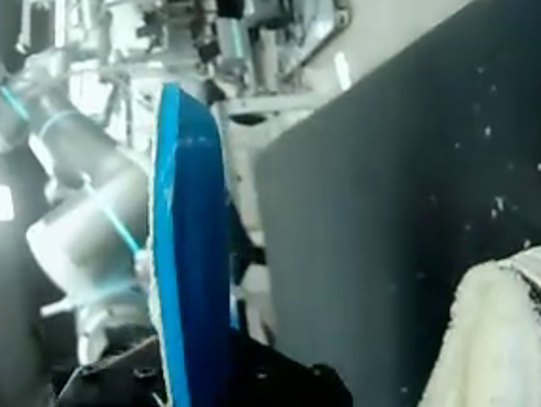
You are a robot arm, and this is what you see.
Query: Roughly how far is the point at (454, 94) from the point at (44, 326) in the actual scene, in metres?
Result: 5.78
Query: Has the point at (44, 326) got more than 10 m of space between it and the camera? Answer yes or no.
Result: No.
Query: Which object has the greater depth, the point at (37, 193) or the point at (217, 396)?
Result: point at (37, 193)
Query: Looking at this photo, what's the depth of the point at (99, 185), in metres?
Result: 0.40
